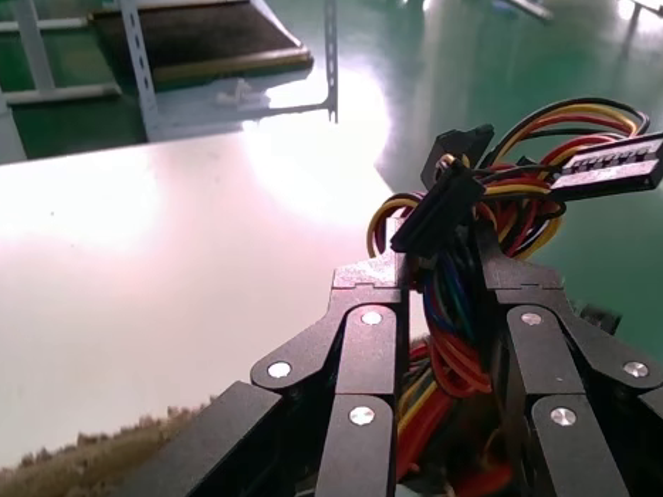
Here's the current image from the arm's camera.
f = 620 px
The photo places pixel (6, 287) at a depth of 71.4 centimeters.
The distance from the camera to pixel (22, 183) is 87.0 centimeters.
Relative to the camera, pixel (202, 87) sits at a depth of 167.6 centimeters.
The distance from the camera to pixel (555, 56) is 298.4 centimeters.
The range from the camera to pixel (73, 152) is 213.0 centimeters.
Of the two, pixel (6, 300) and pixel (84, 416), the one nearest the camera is pixel (84, 416).
